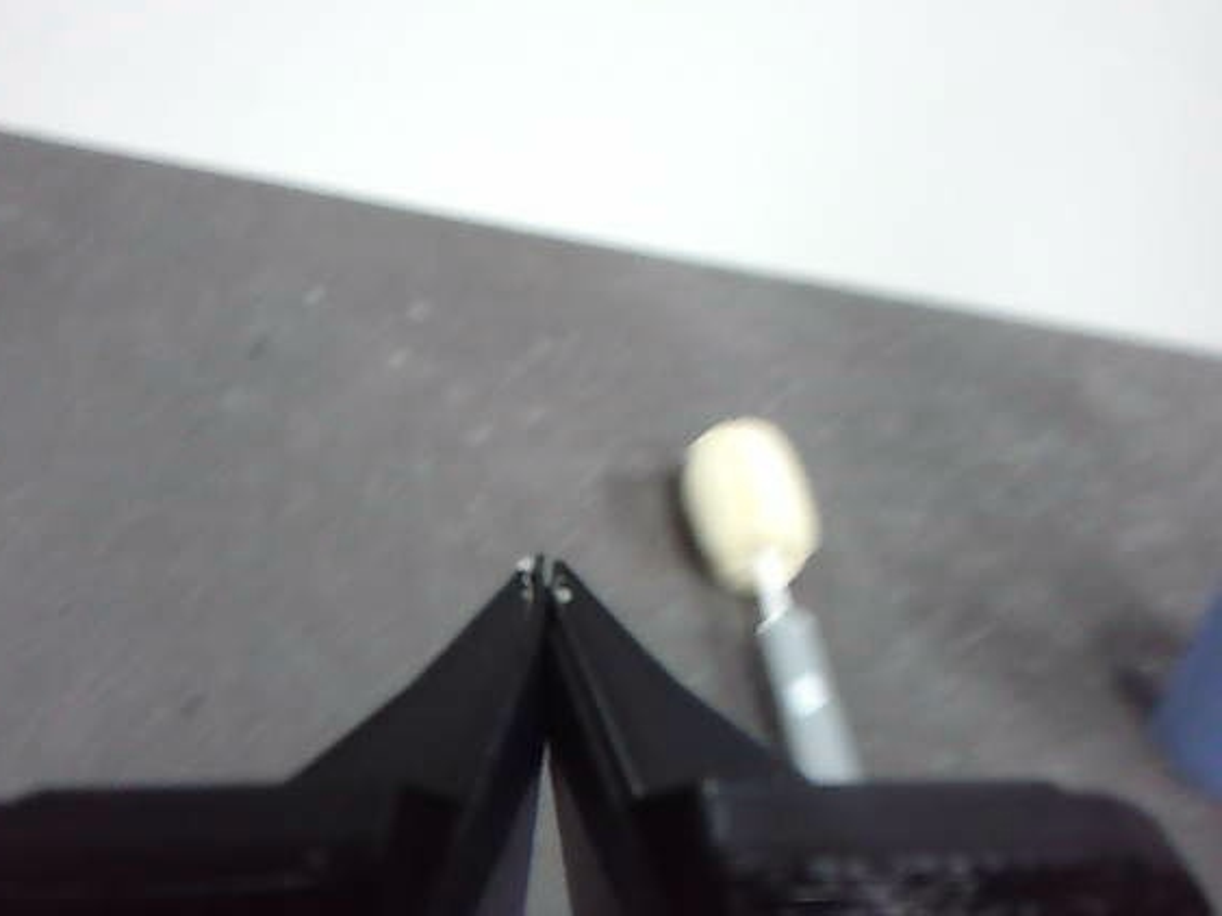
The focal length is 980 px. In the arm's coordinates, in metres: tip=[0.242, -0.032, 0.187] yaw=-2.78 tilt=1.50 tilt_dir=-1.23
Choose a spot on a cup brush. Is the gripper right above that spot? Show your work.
Cup brush: pixel (756, 526)
Spot straight below the gripper: below the image
Gap right in the image ≈ 0.131 m
Gap up in the image ≈ 0.259 m
Image right, in the arm's axes = (cos(yaw), sin(yaw)) = (cos(-2.78), sin(-2.78)) = (-0.935, -0.354)
Image up, in the arm's axes = (-sin(yaw), cos(yaw)) = (0.354, -0.935)
Move = gap right × image right + gap up × image up = 0.131 × (-0.935, -0.354) + 0.259 × (0.354, -0.935) = (-0.031, -0.289) m
New position = tip + move = (0.242, -0.032) + (-0.031, -0.289) = (0.211, -0.321) m
Distance to move = √((-0.031)² + (-0.289)²) = 0.291 m
Lined up (within 0.02 m)? 0.291 ≥ 0.02, so no
